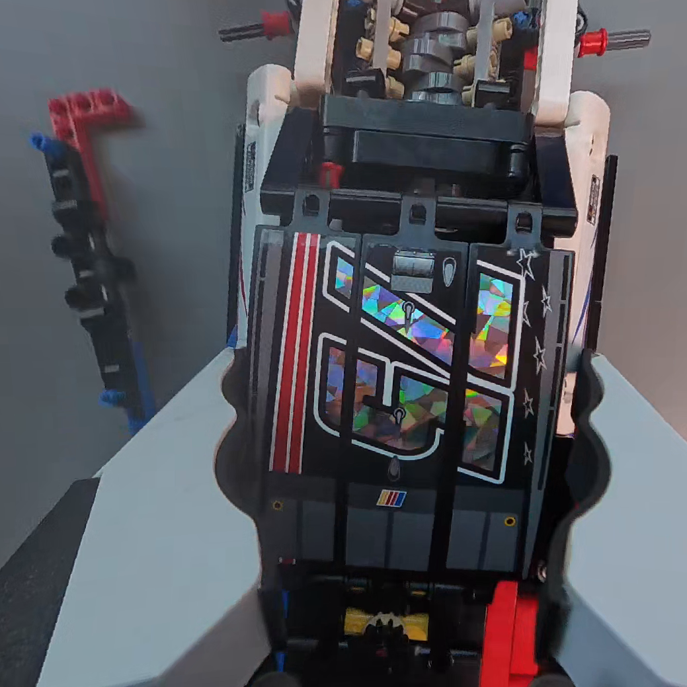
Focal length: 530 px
Say the depth of pixel (422, 432).
11.7 centimetres
I'm wondering how far pixel (350, 488) is from pixel (11, 397).
14.9 centimetres
From this vantage point, how far off is pixel (340, 10)?
15.9 centimetres
Of pixel (141, 548) and pixel (586, 297), which has the smaller depth?
pixel (141, 548)
What's the difference between how far pixel (11, 397) is and how far pixel (350, 488) is from the camera?
8.9 centimetres
How much distance separates the camera from pixel (680, 245)?
17.6 centimetres
How far is pixel (141, 548) from pixel (422, 432)?
6.1 centimetres
